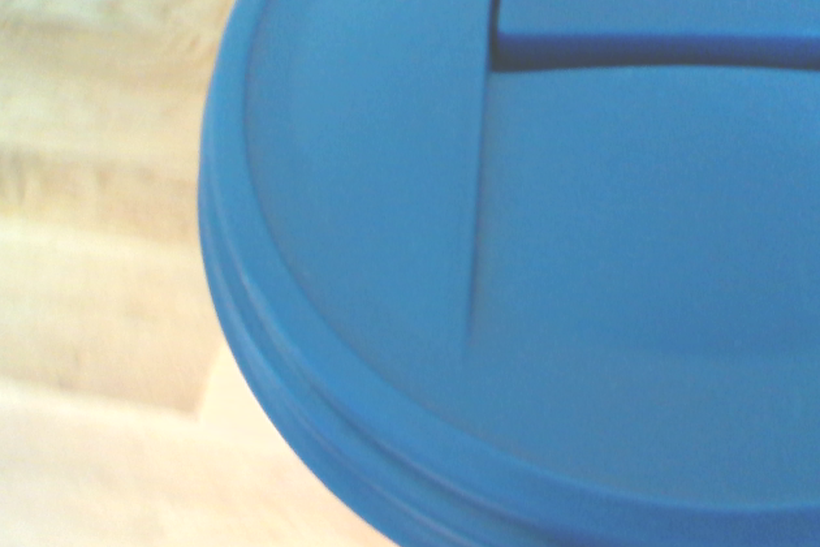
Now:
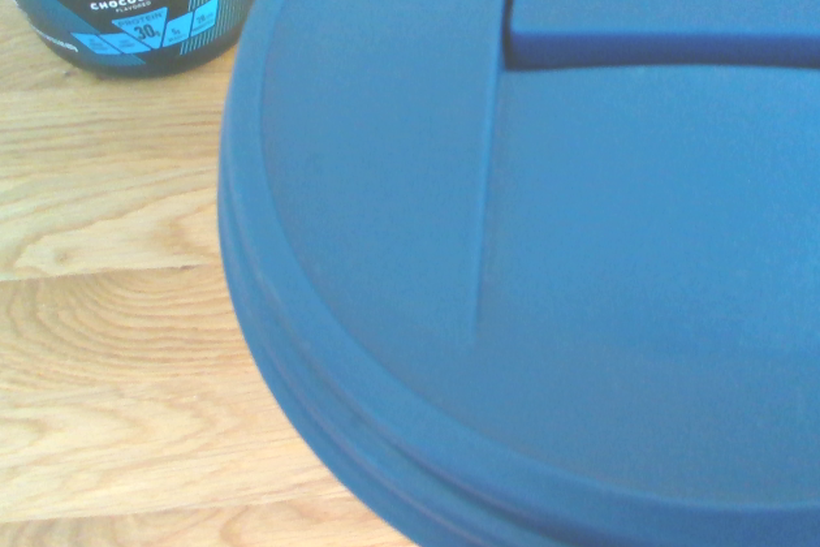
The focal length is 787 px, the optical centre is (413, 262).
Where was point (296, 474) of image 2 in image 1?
[138, 132]
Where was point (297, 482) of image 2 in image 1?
[137, 136]
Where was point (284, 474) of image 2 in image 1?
[131, 131]
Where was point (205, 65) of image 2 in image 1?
out of view
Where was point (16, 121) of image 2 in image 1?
out of view
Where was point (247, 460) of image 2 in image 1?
[113, 118]
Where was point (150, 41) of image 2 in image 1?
out of view
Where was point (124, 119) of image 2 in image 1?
out of view
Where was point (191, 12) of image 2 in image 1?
out of view
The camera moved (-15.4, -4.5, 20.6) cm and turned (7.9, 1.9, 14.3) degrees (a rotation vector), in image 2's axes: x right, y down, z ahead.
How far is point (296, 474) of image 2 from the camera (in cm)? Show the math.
Match in image 1: (138, 132)
Lens distortion: small
With the camera's turn undone = (138, 132) rotated by (-7.9, -1.9, -14.3) degrees = (100, 315)
Disparity in x = 100 − 296 = -196 px
Pixels from centre = 100 − 413 = -313 px
Depth = (focal length × move right − pixels from centre × move ahead) ÷ disparity = (787 × (-15.4) − (-313) × 20.6) ÷ (-196) = (-12119.8 − (-6447.8)) ÷ (-196) = -5672 ÷ (-196) = 28.9 cm
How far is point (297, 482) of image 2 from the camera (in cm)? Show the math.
Match in image 1: (137, 136)
Lens distortion: small
With the camera's turn undone = (137, 136) rotated by (-7.9, -1.9, -14.3) degrees = (100, 319)
Disparity in x = 100 − 297 = -197 px
Pixels from centre = 100 − 413 = -313 px
Depth = (focal length × move right − pixels from centre × move ahead) ÷ disparity = (787 × (-15.4) − (-313) × 20.6) ÷ (-197) = (-12119.8 − (-6447.8)) ÷ (-197) = -5672 ÷ (-197) = 28.8 cm
